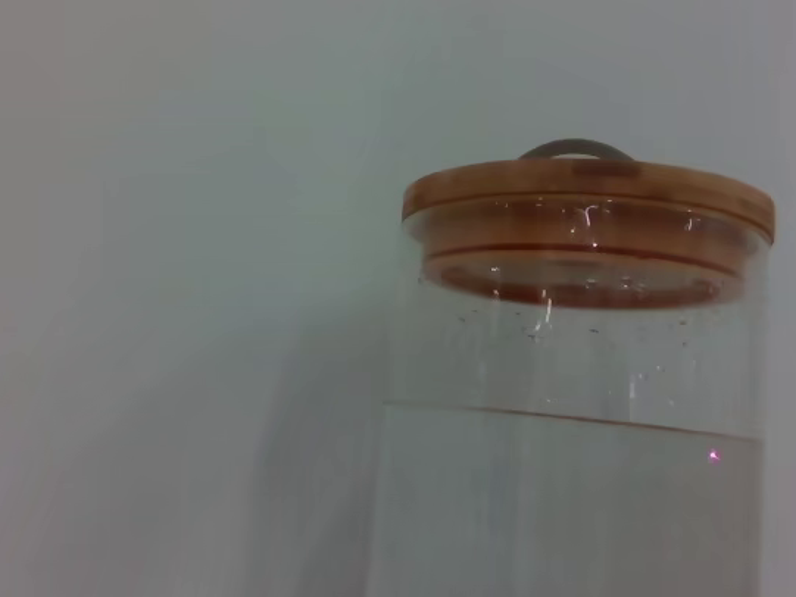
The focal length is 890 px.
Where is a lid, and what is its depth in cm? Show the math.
Position in the image: (609, 231)
Edge pixels: (403, 216), (773, 231)
Size in the image = √((773 − 403)² + (231 − 216)²) = 370 px
Actual size ≈ 13.6 cm
Depth = focal length × actual size / size in the image = 890 × 13.6 / 370 = 32.7 cm
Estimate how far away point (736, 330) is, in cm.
50.1
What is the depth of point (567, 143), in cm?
49.7
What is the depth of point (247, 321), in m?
0.46
